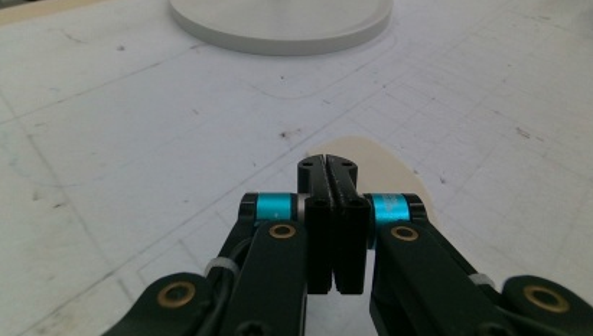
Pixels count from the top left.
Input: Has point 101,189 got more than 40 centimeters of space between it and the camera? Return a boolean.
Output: false
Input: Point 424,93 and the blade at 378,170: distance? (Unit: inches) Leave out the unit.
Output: 3.4
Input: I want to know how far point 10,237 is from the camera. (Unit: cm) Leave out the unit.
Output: 13.5
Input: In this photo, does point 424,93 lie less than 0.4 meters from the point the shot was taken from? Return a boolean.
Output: true
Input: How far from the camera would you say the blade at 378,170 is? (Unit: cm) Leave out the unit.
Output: 17.0
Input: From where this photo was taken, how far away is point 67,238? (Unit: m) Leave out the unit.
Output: 0.136
